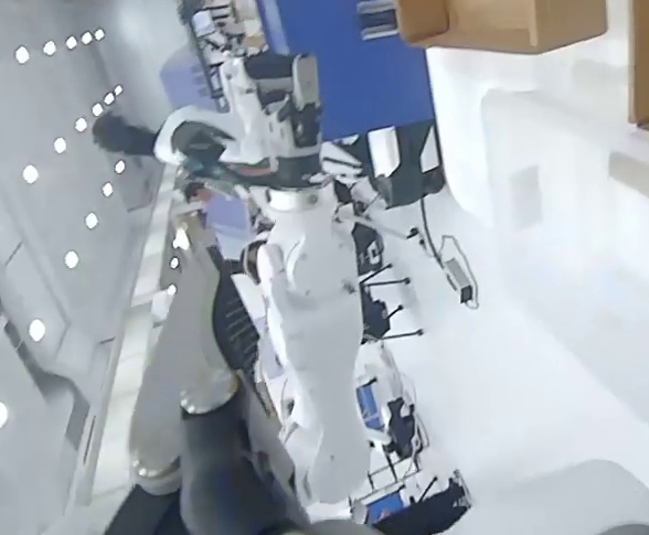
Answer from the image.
Query: Camera distance of the spot at pixel (x=61, y=284)?
1) 29.25 metres
2) 61.70 metres
3) 13.86 metres
4) 6.57 metres
Result: 4
Query: Say whether the spot at pixel (x=14, y=147) is located less than 10 metres from the camera that shot this.
1) Yes
2) No
Result: 1
Query: The spot at pixel (x=68, y=54) or the spot at pixel (x=7, y=335): which one is farther away from the camera?
1) the spot at pixel (x=7, y=335)
2) the spot at pixel (x=68, y=54)
Result: 2
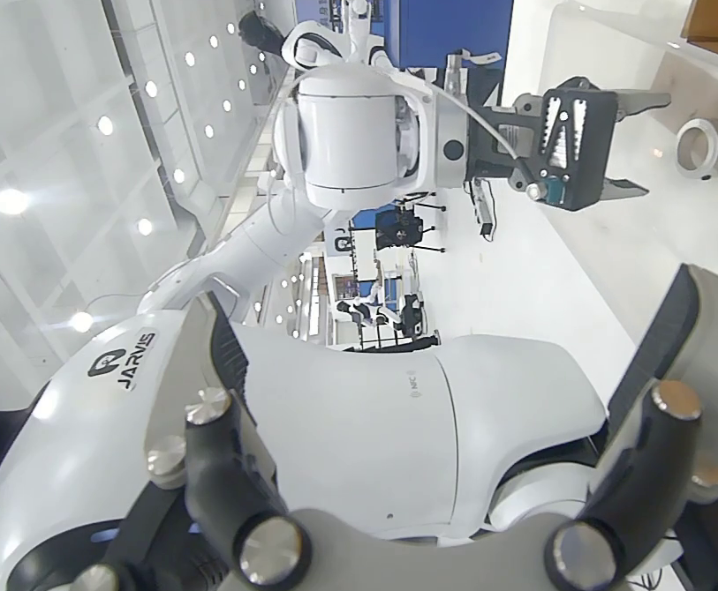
Query: Camera distance of the spot at pixel (x=64, y=344)?
1) 4.66 metres
2) 2.69 metres
3) 8.08 metres
4) 13.99 metres
Result: 1
Query: Say whether the spot at pixel (x=106, y=445) is located less than 0.56 metres from the camera that shot this.
1) No
2) Yes
Result: 2
Query: The spot at pixel (x=664, y=248) or the spot at pixel (x=388, y=516): which one is farther away from the camera?
1) the spot at pixel (x=664, y=248)
2) the spot at pixel (x=388, y=516)
Result: 2
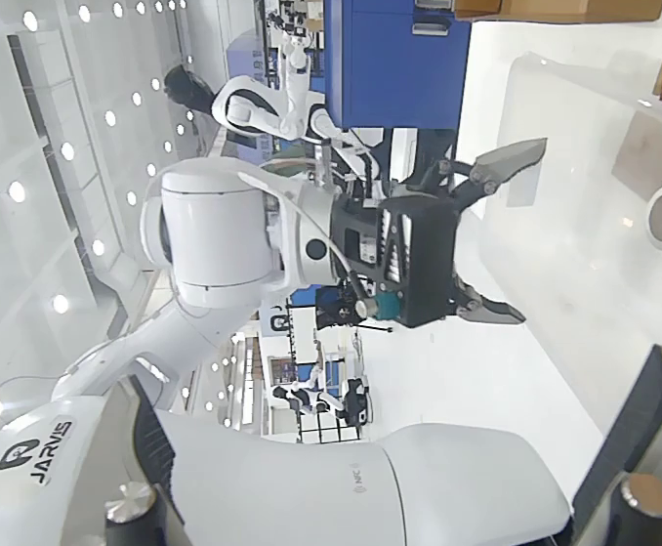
Query: Camera distance of the spot at pixel (x=151, y=14)?
1) 30.62 metres
2) 15.50 metres
3) 7.85 metres
Result: 3
Query: Say whether the spot at pixel (x=278, y=499) is located less than 0.3 metres from the camera that shot this.
1) No
2) Yes
Result: 1
Query: The spot at pixel (x=566, y=98) or the spot at pixel (x=70, y=116): which one is farther away from the camera?
1) the spot at pixel (x=566, y=98)
2) the spot at pixel (x=70, y=116)
Result: 2
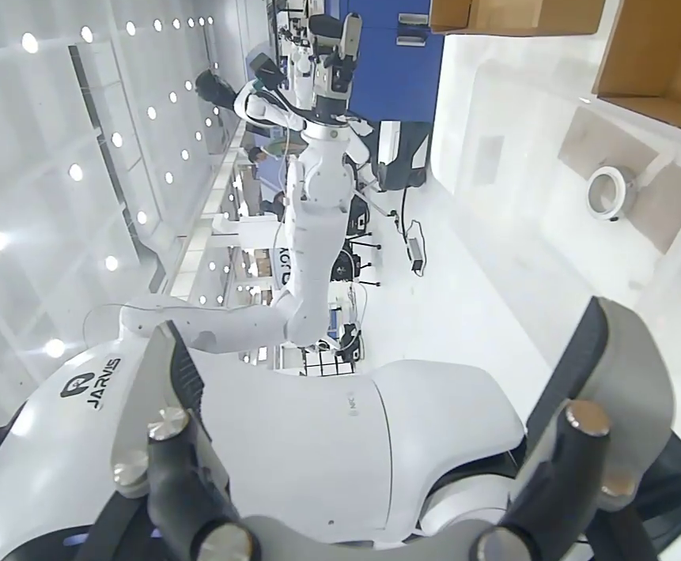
Query: Camera distance of the spot at pixel (x=113, y=20)?
1) 5.64 metres
2) 2.37 metres
3) 3.65 metres
4) 1.54 metres
Result: 1
Query: Say whether the spot at pixel (x=588, y=156) is located less than 0.2 metres from the camera that shot this.
1) No
2) Yes
Result: 1
Query: The spot at pixel (x=13, y=383) or the spot at pixel (x=134, y=133): which one is farther away from the camera?
1) the spot at pixel (x=13, y=383)
2) the spot at pixel (x=134, y=133)
Result: 2
